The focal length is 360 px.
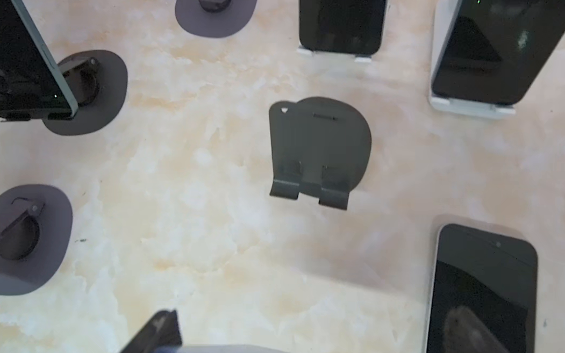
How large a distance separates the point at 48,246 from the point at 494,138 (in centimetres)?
37.7

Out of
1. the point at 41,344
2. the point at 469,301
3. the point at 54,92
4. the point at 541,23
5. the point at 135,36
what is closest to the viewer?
the point at 541,23

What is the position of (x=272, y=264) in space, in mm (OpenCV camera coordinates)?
(-6, 61, 292)

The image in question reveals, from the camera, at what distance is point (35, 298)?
31.2 cm

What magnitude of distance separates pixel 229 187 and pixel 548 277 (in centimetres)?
25.1

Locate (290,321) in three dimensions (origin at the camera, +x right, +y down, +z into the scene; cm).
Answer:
(0.7, 9.6, 28.1)

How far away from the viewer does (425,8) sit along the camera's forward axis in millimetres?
322

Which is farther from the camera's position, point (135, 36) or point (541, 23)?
point (135, 36)

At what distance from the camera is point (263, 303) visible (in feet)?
0.940

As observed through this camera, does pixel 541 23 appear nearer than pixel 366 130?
Yes

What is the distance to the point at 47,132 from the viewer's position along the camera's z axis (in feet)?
1.131

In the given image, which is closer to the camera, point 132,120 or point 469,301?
point 469,301

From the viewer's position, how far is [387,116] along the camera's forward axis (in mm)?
305

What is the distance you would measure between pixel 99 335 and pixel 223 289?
0.097m

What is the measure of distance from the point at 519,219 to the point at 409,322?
0.112m

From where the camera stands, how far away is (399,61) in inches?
12.36

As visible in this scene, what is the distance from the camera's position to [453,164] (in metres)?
0.288

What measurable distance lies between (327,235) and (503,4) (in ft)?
0.643

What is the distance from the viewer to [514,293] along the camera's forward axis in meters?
0.254

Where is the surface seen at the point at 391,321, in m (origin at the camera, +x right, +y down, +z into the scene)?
(0.080, 0.095, 0.271)

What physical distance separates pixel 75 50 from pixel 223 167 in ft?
0.644

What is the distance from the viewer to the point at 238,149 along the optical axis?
31.6 cm

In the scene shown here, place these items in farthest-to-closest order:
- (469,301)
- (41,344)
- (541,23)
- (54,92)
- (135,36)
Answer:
1. (135,36)
2. (41,344)
3. (54,92)
4. (469,301)
5. (541,23)
